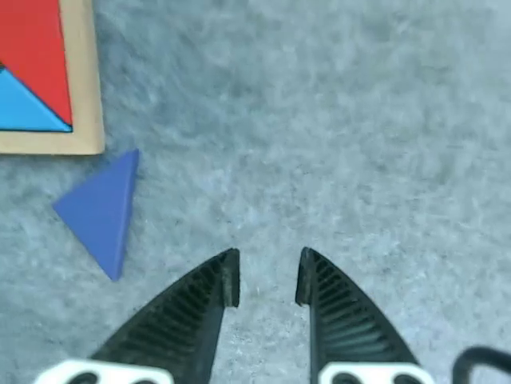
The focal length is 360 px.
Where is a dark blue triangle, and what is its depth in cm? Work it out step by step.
Position in the image: (100, 211)
Edges: (54, 204), (130, 215)
Size in pixels = √((130 - 54)² + (215 - 204)²) = 77 px
Real size ≈ 3.3 cm
Distance = focal length · real size / size in pixels = 360 · 3.3 / 77 = 15.4 cm
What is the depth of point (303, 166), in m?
0.167
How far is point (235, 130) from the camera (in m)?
0.162
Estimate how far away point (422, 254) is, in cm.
17.9
